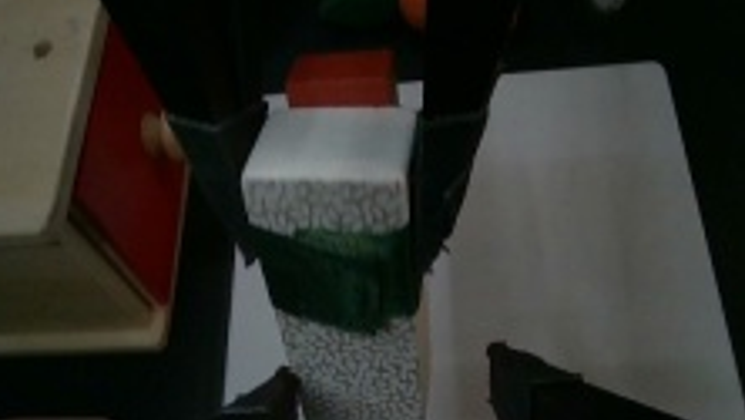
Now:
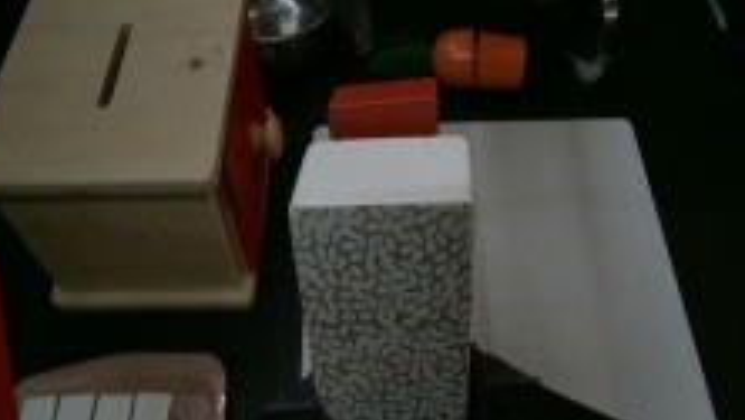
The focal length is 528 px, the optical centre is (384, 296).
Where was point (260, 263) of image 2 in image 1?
[175, 288]
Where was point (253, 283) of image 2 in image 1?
[165, 318]
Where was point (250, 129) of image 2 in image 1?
[140, 124]
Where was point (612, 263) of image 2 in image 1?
[630, 273]
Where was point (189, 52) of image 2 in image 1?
[34, 32]
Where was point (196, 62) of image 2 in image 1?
[42, 47]
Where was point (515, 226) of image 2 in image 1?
[501, 224]
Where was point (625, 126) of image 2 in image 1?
[657, 72]
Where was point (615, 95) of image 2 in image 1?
[644, 28]
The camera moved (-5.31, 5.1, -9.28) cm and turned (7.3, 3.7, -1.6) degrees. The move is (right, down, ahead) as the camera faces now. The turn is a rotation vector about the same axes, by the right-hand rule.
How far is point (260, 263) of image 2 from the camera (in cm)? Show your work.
Same point in image 1: (175, 288)
Lens distortion: small, but non-square pixels can throw off triangulation
Depth by eye ≈ 40.1 cm
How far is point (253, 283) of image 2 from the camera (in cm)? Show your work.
Same point in image 1: (165, 318)
Lens distortion: small
Corrected for the turn = (165, 318) rotated by (-7.3, -3.7, 1.6) degrees = (119, 381)
Parallax in x = 119 - 253 = -134 px
Pixels from centre = 119 - 384 = -265 px
Depth = (focal length × move right - pixels from centre × move ahead) / parallax = (528 × (-5.31) - (-265) × (-9.28)) / (-134) = (-2803.68 - 2459.2) / (-134) = -5262.88 / (-134) = 39.3 cm
